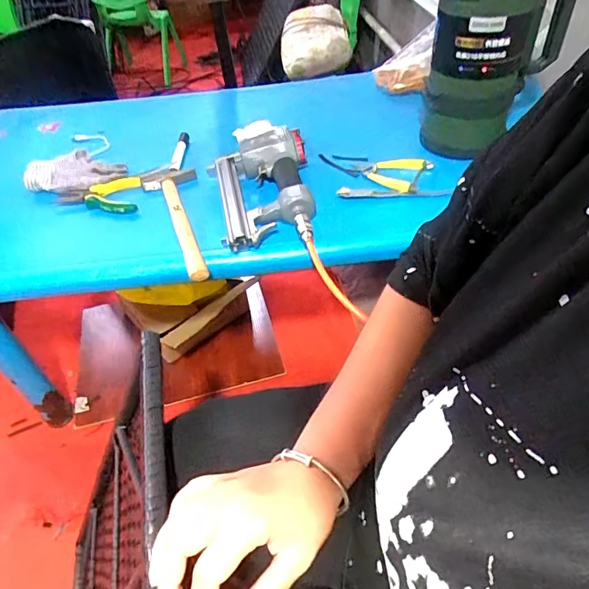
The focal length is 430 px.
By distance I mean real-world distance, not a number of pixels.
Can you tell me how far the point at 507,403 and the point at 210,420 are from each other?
35.3 cm

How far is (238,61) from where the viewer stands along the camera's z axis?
259.0cm

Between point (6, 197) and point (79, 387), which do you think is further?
point (79, 387)

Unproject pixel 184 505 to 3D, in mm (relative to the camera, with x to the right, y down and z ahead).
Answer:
(-81, 157, 322)

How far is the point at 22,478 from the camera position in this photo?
94.1 cm

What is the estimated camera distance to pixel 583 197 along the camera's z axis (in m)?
0.20

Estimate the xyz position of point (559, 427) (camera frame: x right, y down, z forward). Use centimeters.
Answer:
(11.5, 5.7, 18.8)

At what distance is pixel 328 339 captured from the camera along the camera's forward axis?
3.690 ft

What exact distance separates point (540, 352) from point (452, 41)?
61.5cm

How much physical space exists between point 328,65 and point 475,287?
70.95 inches

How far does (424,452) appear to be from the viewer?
23.7 cm

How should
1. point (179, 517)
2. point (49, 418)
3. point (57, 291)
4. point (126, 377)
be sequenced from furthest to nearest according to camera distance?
point (126, 377) > point (49, 418) > point (57, 291) > point (179, 517)

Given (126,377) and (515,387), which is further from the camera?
(126,377)

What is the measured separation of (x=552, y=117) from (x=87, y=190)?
72.4cm

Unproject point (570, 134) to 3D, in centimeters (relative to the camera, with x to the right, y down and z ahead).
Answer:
(13.5, -7.8, 21.2)

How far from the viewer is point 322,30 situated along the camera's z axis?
6.057ft

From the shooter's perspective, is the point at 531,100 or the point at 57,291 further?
the point at 531,100

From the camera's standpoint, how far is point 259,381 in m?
1.08

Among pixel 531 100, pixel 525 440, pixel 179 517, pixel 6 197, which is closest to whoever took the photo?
pixel 525 440

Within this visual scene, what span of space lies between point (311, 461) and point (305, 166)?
572 millimetres

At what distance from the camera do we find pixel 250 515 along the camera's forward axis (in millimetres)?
306

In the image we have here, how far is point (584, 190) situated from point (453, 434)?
0.13 meters

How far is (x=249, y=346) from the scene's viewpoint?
1132 mm
